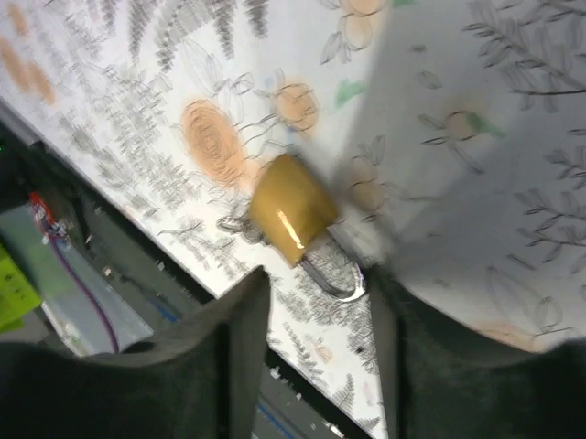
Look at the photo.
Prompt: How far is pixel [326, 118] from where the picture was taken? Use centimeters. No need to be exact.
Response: 13

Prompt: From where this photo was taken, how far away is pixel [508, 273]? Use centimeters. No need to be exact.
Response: 11

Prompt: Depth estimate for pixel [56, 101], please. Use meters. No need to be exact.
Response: 0.28

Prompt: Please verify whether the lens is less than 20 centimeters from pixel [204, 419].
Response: Yep.

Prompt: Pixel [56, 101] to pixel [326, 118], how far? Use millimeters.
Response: 227

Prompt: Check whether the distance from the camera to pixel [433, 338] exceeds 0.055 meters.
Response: Yep.

